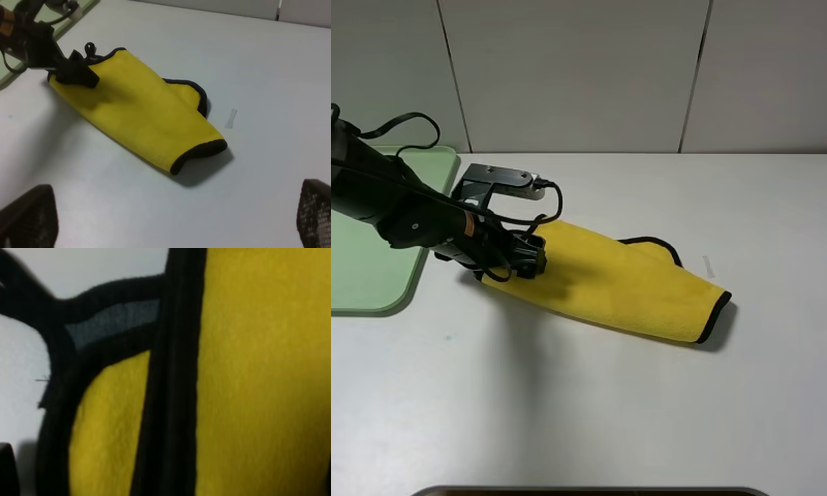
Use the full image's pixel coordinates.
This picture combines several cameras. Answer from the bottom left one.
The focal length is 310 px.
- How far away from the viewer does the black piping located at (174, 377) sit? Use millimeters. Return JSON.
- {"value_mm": 108}
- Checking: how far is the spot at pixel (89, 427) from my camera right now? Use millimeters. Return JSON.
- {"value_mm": 110}
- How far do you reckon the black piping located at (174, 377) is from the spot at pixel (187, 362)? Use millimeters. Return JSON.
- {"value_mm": 7}
